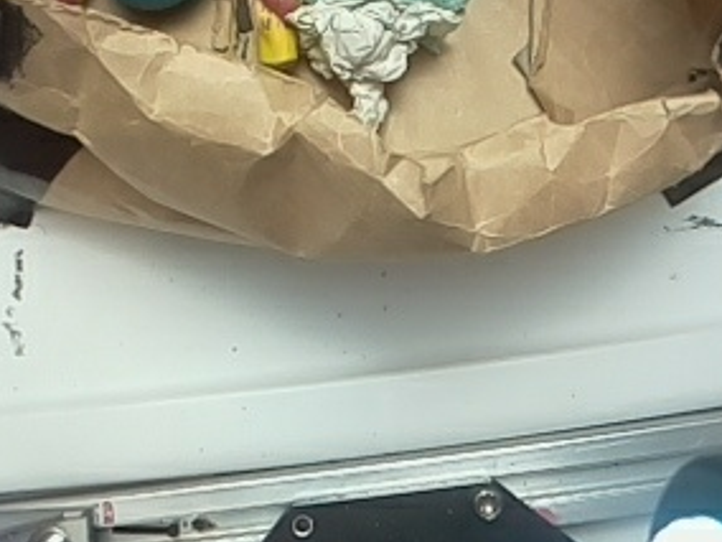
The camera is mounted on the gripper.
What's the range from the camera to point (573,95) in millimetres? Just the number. 295
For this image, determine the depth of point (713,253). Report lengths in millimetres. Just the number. 294
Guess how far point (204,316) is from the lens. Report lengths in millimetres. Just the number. 286
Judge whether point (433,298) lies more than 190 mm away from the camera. Yep.
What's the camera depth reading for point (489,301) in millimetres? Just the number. 290
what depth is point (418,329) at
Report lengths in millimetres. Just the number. 289
